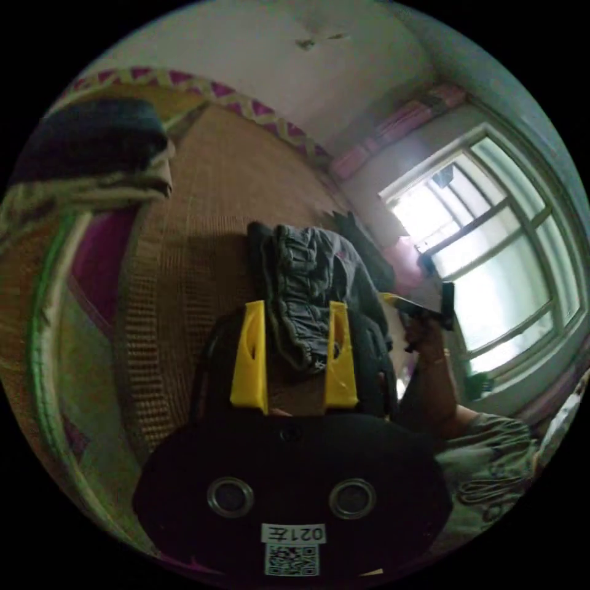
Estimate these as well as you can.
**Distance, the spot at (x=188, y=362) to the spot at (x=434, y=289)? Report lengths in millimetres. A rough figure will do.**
Roughly 1907 millimetres

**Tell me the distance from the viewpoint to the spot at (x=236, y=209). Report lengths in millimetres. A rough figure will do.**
Roughly 453 millimetres

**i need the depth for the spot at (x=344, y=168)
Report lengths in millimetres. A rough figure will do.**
Roughly 1757 millimetres

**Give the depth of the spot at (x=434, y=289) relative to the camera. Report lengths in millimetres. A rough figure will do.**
Roughly 1391 millimetres

